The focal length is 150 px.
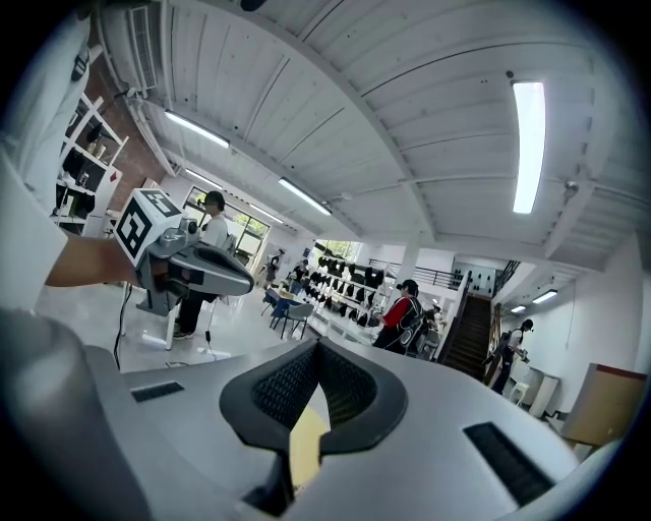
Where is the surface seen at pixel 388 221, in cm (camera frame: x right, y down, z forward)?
(137.4, -83.6, 304.2)

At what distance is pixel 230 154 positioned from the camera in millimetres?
2554

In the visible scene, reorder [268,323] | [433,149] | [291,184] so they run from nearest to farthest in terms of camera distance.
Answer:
[433,149] < [291,184] < [268,323]

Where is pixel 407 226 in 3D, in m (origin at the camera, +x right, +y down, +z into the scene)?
(1.740, -0.713, 2.895)

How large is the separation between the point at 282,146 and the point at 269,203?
2.322m

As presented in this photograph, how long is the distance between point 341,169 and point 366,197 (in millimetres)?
729

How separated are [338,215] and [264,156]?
195.8cm

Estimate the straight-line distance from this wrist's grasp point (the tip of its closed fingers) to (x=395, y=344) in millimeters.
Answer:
1766

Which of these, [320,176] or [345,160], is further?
[320,176]

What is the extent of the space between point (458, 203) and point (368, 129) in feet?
5.207

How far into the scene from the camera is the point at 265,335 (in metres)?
2.422

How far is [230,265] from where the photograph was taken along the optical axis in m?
0.198

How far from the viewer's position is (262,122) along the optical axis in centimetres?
162.9

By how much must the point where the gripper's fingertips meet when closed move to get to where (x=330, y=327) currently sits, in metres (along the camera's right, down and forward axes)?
(0.125, 1.004, 2.239)

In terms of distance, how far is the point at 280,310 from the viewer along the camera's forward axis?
2.763 meters

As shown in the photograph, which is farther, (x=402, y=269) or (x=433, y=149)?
(x=402, y=269)

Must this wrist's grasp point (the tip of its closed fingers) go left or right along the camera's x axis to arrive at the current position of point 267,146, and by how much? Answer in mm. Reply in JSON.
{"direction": "left", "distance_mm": 909}

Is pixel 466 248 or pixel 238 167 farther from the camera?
pixel 238 167

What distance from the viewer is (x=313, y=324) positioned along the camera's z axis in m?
3.639

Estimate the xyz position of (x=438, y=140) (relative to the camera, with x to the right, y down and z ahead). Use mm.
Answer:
(1149, -1189, 1073)

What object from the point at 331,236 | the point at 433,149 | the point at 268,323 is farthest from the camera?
the point at 331,236

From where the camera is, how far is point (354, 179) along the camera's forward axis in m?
2.267

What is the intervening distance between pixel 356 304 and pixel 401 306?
4.384ft

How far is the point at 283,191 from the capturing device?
347.2 cm

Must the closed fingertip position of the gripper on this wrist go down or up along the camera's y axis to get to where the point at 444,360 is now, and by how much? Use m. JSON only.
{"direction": "down", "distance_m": 2.658}

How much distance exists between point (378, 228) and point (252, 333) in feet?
11.210

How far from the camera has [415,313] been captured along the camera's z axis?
4.794ft
